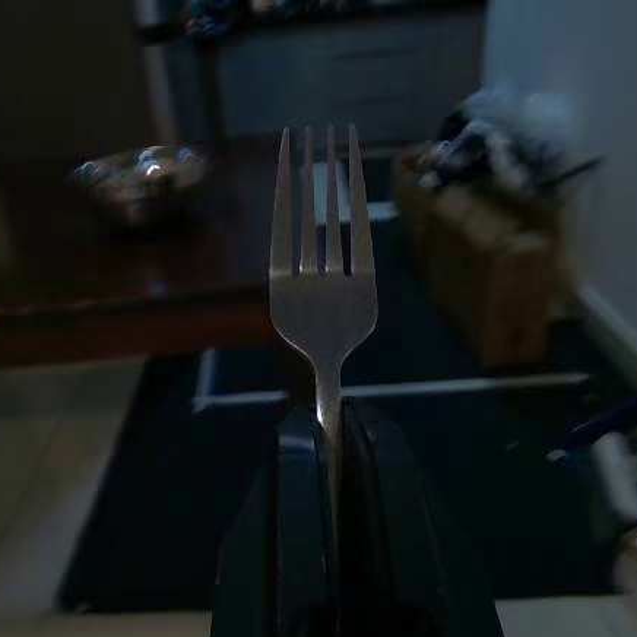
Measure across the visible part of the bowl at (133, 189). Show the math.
Real size ≈ 12.6 cm
Edges: (90, 199), (205, 173)
Size in the image = √((205 − 90)² + (199 − 173)²) = 118 px
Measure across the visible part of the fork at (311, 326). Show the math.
Real size ≈ 2.0 cm
Edges: (275, 326), (374, 326)
Size in the image = 374 − 275 = 99 px
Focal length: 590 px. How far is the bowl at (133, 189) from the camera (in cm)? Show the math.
Depth = focal length × real size / size in the image = 590 × 12.6 / 118 = 63.0 cm
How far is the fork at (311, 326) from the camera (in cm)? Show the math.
Depth = focal length × real size / size in the image = 590 × 2.0 / 99 = 11.9 cm
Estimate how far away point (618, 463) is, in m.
1.014
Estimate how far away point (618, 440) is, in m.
1.057
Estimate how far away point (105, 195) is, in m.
0.613
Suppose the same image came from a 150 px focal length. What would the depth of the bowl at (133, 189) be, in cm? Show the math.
Depth = focal length × real size / size in the image = 150 × 12.6 / 118 = 16.0 cm
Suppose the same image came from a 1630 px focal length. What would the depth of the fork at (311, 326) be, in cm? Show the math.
Depth = focal length × real size / size in the image = 1630 × 2.0 / 99 = 32.9 cm
